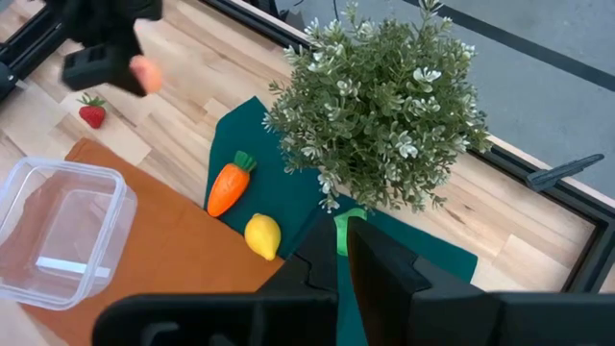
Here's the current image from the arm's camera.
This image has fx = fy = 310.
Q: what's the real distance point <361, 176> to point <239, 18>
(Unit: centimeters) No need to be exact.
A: Around 39 centimeters.
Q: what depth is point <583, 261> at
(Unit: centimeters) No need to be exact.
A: Maybe 35 centimeters.
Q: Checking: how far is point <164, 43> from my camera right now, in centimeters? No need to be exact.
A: I'd estimate 54 centimeters.
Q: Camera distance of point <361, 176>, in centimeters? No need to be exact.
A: Close to 28 centimeters.
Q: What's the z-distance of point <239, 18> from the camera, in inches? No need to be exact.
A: It's roughly 21 inches from the lens.
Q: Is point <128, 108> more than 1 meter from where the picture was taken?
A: No
